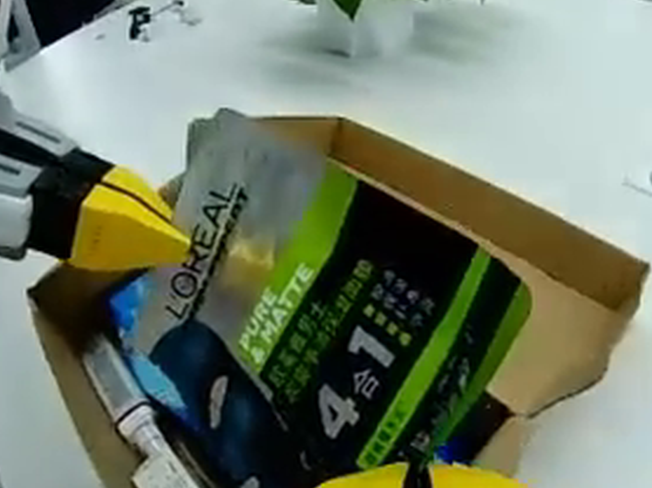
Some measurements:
**Question:** Need depth of the open box located at x=568, y=270 from the camera. In m, please. Reply in plain English.
**Answer:** Roughly 0.304 meters from the viewpoint.

**Question:** Work out how far the spot at x=71, y=64 is from the camera's viewpoint. In m, please. Reply in plain English.
**Answer:** Looks like 1.069 meters.

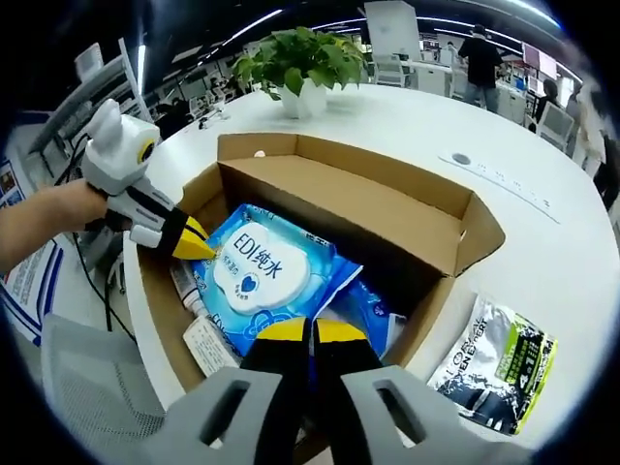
**Question:** Need depth of the potted green plant located at x=300, y=63 from the camera. In m, please. Reply in plain English.
**Answer:** Roughly 0.393 meters from the viewpoint.

**Question:** Work out how far the small white carton located at x=206, y=341 is from the camera's viewpoint. In m, please. Reply in plain English.
**Answer:** Looks like 0.118 meters.

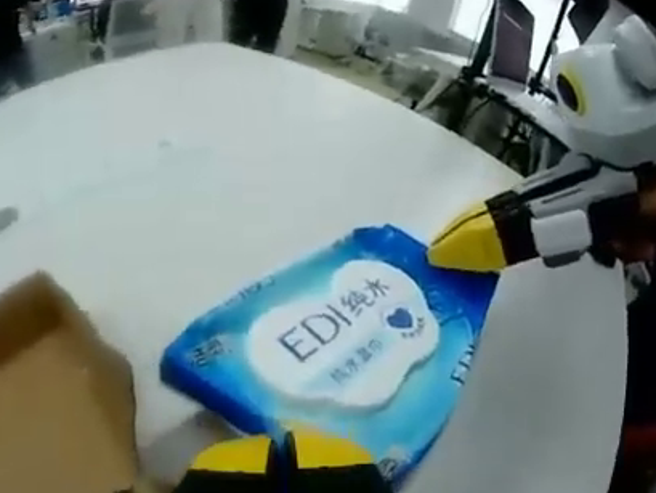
**Question:** Need depth of the spot at x=377, y=74 from the camera. In m, please. Reply in plain English.
**Answer:** Roughly 3.848 meters from the viewpoint.

**Question:** Work out how far the spot at x=2, y=349 is from the camera's viewpoint. In m, please. Reply in plain English.
**Answer:** Looks like 0.131 meters.

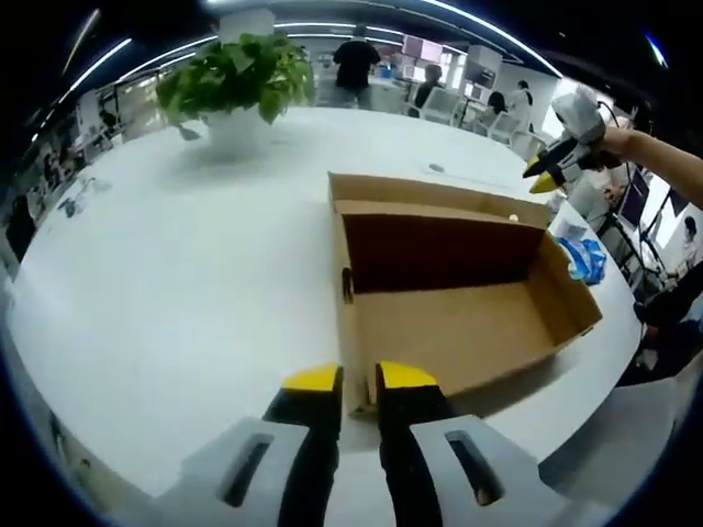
**Question:** Need depth of the white worktop located at x=165, y=286 from the camera. In m, please. Reply in plain English.
**Answer:** Roughly 0.213 meters from the viewpoint.

**Question:** Work out how far the spot at x=321, y=288 is from the camera's viewpoint. In m, please. Reply in plain English.
**Answer:** Looks like 0.248 meters.

